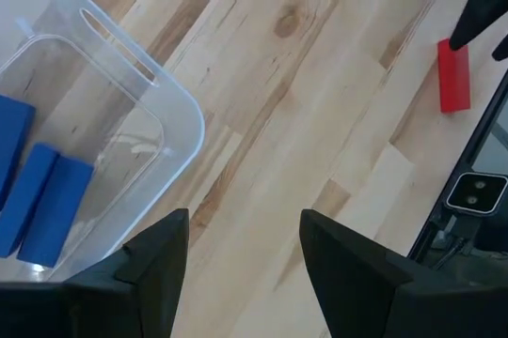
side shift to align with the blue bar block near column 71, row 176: Left 115 millimetres.
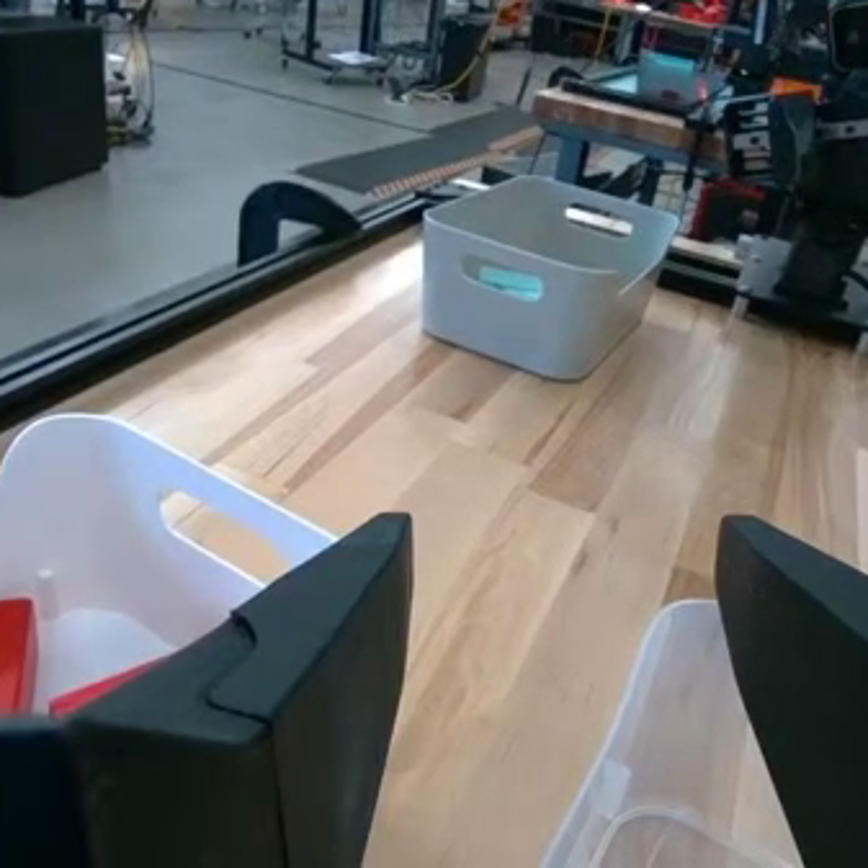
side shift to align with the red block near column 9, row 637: Left 167 millimetres.
